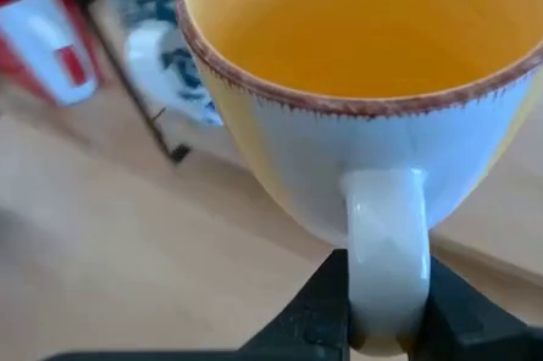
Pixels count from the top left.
Ranked by vertical place in the image, with rank 1 nearest the top edge, which of the white handle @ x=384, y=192 or the red mug has the higher-numbered rank?
the white handle

If this image loads line by line from the top down, which of the red mug or the white handle appears on screen first?
the red mug

Which way, right or left, would the white handle travel in the picture if someone kicked it straight away from the red mug?
right

If a scanner read the photo column by column starting from the left, which would it reach first: the white handle or the red mug?
the red mug

